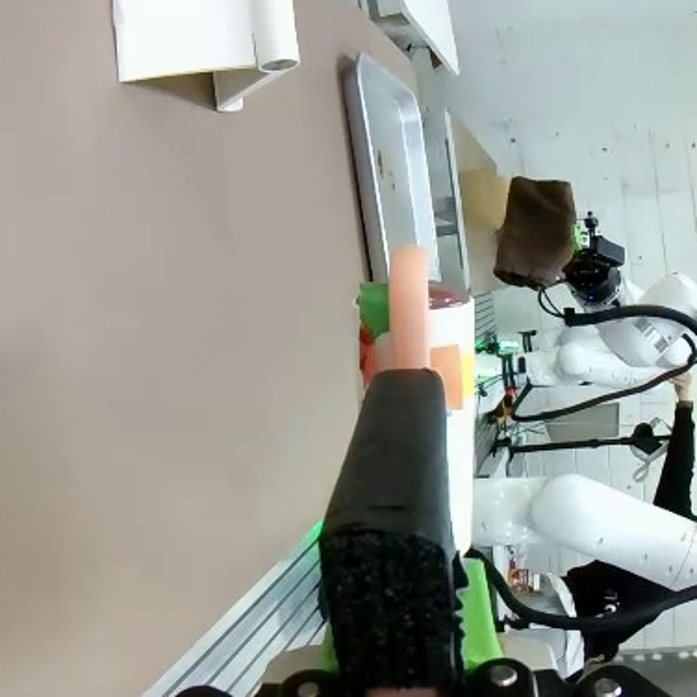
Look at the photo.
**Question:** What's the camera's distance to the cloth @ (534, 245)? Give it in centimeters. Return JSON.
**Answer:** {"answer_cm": 86.3}

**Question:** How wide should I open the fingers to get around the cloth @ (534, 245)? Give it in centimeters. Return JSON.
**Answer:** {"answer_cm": 9.8}

